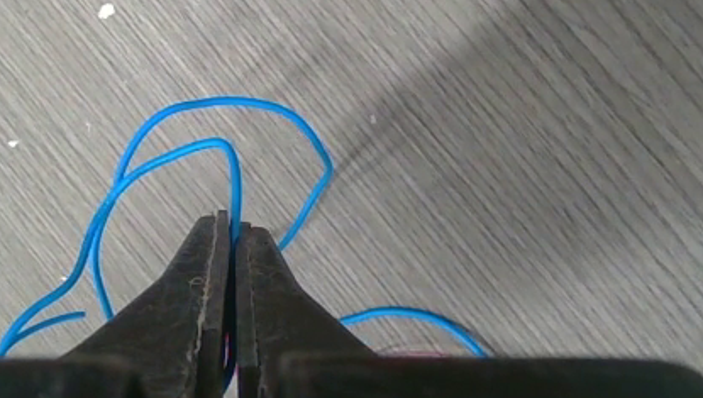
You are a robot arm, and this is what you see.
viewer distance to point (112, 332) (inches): 3.4
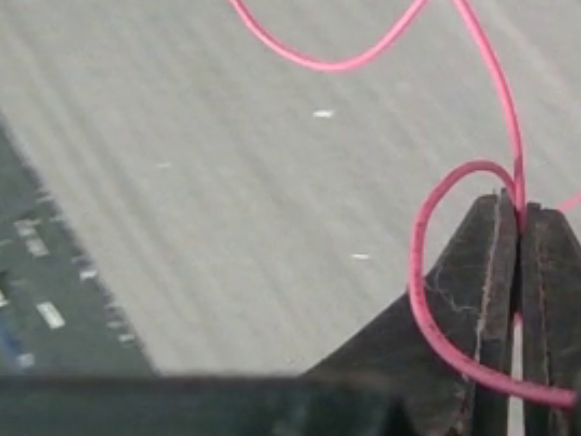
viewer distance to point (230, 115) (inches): 13.8
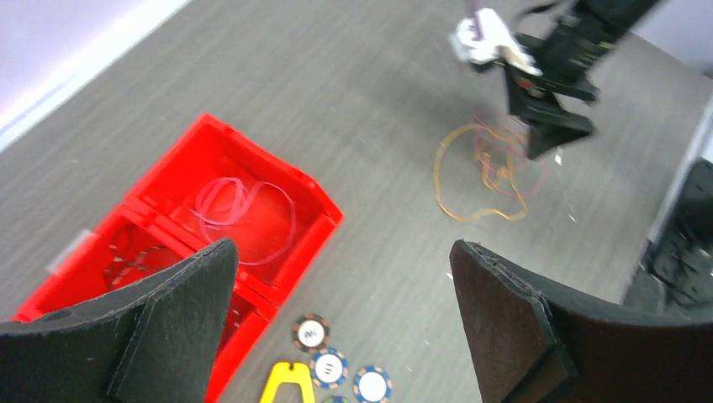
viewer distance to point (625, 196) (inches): 19.2
